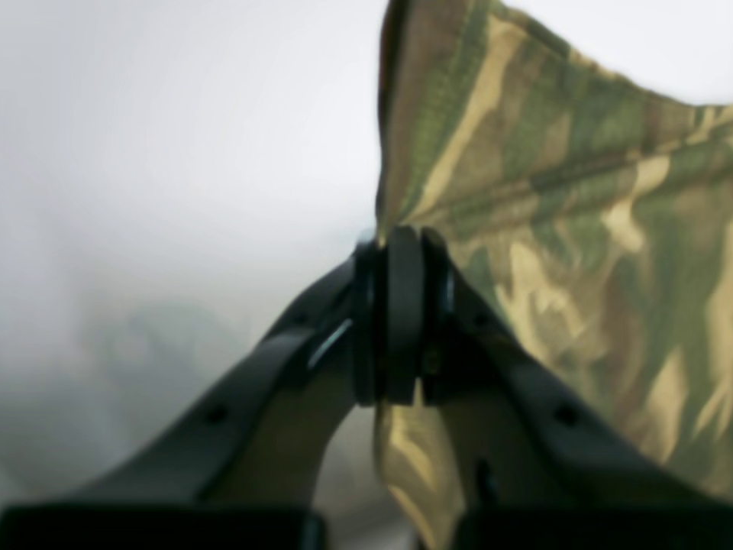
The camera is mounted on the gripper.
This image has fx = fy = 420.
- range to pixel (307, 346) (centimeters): 8
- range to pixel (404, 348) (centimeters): 9
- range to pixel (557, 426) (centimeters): 6
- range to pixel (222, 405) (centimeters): 7
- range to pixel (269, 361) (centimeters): 7
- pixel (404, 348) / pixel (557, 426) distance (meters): 0.04
